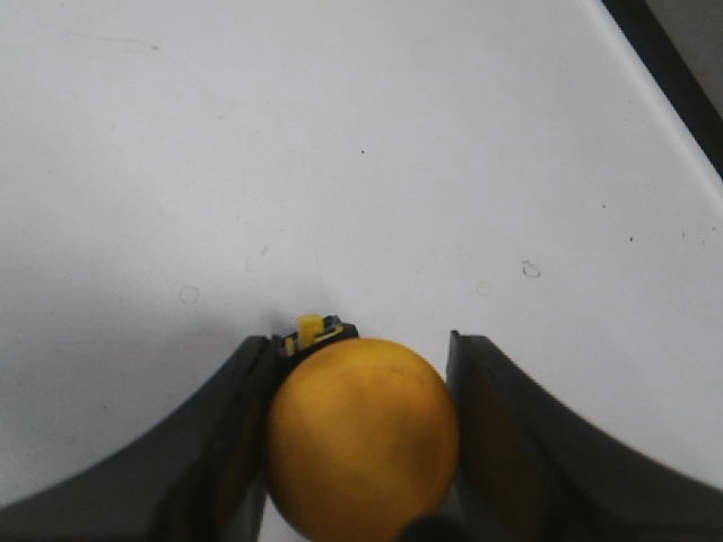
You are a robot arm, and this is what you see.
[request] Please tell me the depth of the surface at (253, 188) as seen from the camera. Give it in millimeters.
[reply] 175
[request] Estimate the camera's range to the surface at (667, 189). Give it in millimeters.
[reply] 253
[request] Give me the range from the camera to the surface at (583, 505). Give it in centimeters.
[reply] 6.6
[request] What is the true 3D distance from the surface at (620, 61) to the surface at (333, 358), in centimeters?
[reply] 21.4
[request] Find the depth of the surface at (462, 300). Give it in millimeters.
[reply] 203
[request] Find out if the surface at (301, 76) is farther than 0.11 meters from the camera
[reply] Yes.
